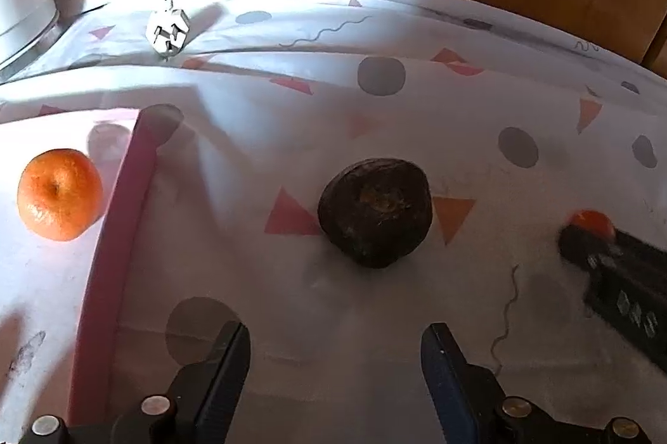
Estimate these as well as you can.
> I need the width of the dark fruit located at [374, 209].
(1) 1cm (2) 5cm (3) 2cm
2
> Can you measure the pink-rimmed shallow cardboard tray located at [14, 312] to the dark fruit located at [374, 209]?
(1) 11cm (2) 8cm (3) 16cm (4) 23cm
3
